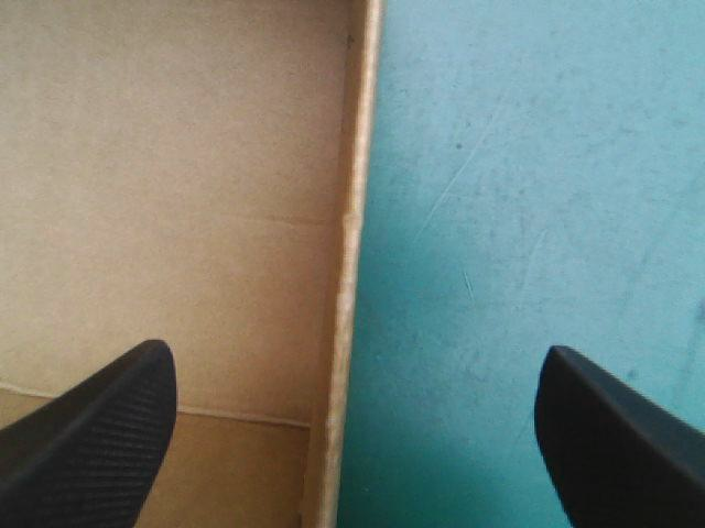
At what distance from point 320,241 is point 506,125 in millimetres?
88

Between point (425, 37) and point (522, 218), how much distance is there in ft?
0.270

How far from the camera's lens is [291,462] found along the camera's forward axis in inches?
8.30

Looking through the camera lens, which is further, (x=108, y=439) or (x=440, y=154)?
(x=440, y=154)

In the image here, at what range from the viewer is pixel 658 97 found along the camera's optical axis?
21.7 cm

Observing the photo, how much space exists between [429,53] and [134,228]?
13.9cm

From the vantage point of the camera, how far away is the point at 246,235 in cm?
22.4

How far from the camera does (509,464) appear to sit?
0.755 ft

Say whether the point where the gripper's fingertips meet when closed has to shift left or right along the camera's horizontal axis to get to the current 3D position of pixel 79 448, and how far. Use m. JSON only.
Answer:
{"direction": "left", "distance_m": 0.042}

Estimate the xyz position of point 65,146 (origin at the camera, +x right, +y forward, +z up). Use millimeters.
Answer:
(-116, 223, 37)

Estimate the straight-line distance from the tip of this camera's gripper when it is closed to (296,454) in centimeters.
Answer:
10.9

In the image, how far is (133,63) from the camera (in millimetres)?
220

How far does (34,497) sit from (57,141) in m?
0.186

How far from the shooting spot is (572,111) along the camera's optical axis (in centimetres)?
21.9

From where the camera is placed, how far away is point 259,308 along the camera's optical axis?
8.89 inches

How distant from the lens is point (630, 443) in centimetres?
8.6

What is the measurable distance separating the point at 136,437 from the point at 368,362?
0.444 feet

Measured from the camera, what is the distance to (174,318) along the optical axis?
227mm

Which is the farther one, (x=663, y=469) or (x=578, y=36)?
(x=578, y=36)

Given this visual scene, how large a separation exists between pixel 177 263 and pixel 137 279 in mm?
18

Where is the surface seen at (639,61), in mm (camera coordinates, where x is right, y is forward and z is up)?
(114, 216, 70)

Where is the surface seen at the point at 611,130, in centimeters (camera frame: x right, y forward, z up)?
(10.4, 21.9, 4.3)

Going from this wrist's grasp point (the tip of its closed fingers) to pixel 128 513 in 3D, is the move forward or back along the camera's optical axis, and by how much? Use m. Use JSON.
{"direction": "back", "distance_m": 0.022}

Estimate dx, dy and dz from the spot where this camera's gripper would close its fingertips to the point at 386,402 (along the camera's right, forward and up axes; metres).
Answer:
(0.013, 0.107, -0.037)
